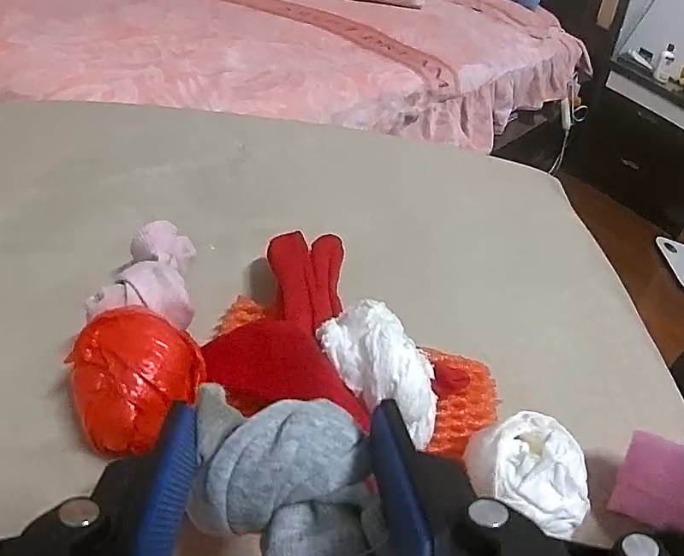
The distance from the camera to the spot at [299, 31] comes out to 91.5 centimetres.
In camera coordinates, the spot at [263, 34] has a depth of 85.3 centimetres.
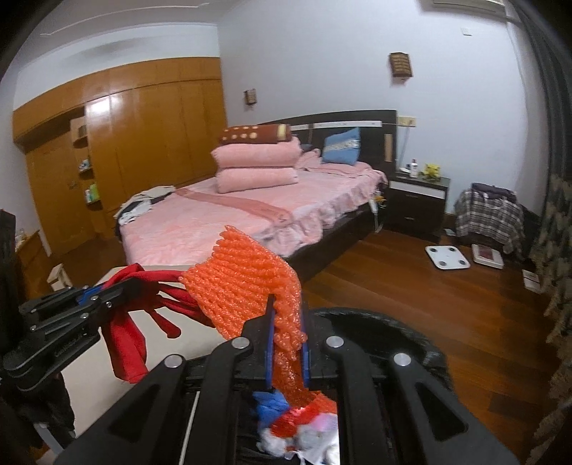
The distance from the camera to the spot at [337, 384] comes out to 6.3 centimetres.
In camera coordinates, the spot at [386, 305] has a depth of 102.0 centimetres.
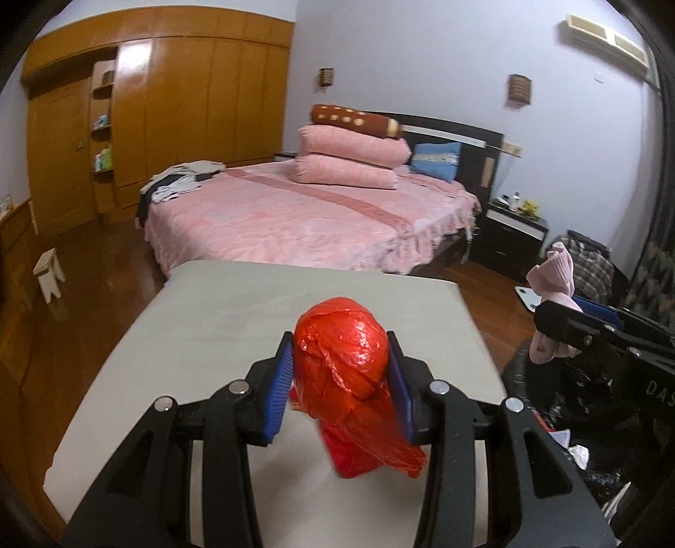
The distance from the camera to the spot at [272, 393] comes out to 7.5 centimetres.
In camera coordinates, the spot at [430, 155] has a depth of 185.8 centimetres.
